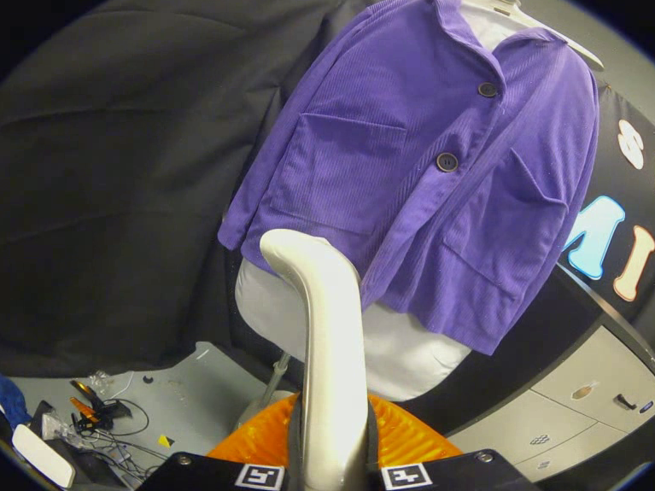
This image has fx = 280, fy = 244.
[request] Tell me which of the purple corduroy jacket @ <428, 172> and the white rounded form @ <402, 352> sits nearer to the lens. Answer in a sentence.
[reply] Between the purple corduroy jacket @ <428, 172> and the white rounded form @ <402, 352>, the one more in the foreground is the purple corduroy jacket.
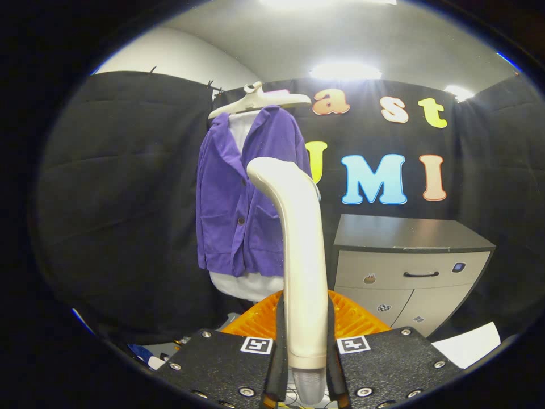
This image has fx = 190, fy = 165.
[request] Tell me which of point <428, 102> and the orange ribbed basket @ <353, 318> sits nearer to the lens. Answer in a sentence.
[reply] Between point <428, 102> and the orange ribbed basket @ <353, 318>, the one more in the foreground is the orange ribbed basket @ <353, 318>.
